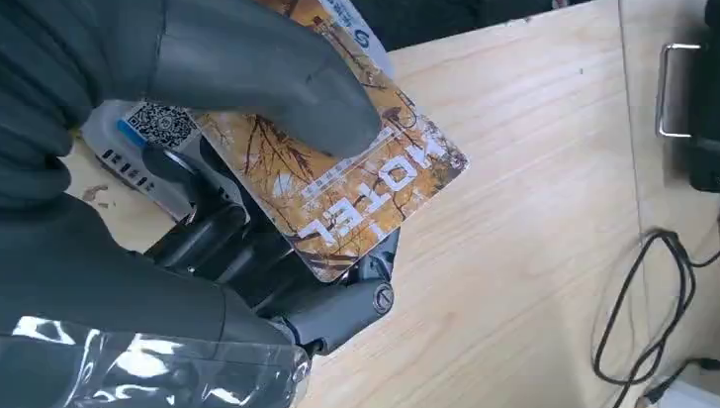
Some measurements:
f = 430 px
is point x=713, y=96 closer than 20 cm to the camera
No
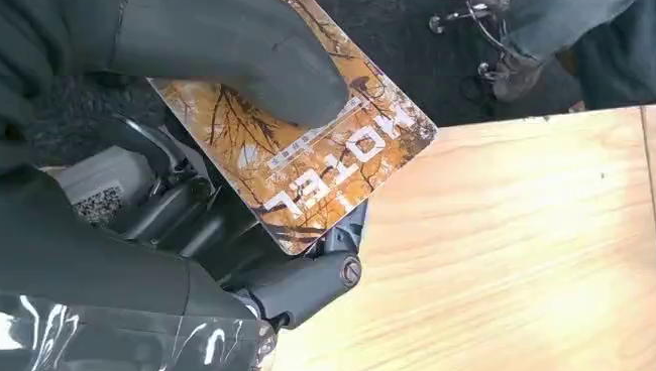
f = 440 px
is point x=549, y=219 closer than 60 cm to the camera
Yes
